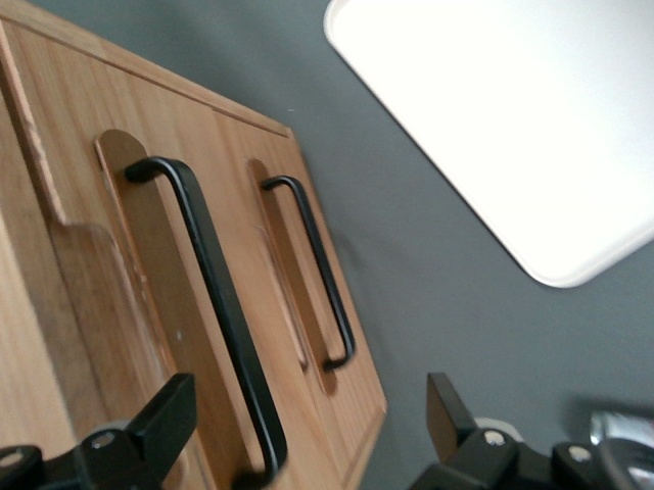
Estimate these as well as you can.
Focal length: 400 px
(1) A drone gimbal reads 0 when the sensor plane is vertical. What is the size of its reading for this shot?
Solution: 69°
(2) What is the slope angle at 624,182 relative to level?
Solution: 1°
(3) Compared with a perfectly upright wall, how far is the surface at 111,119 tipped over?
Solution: 3°
